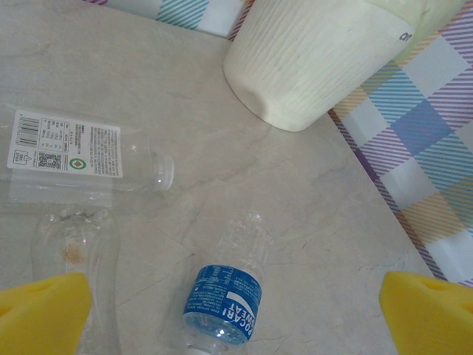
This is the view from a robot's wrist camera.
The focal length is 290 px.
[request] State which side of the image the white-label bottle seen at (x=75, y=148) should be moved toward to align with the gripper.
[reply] right
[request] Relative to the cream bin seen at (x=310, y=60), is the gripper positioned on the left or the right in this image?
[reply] left
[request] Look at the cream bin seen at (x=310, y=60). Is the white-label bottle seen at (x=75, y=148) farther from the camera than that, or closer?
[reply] closer
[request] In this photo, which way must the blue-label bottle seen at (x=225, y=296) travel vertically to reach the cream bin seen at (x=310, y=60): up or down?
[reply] up
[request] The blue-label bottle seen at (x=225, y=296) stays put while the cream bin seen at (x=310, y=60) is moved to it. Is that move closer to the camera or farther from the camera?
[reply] closer
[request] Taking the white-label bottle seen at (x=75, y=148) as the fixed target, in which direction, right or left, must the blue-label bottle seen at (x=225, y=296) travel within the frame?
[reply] left
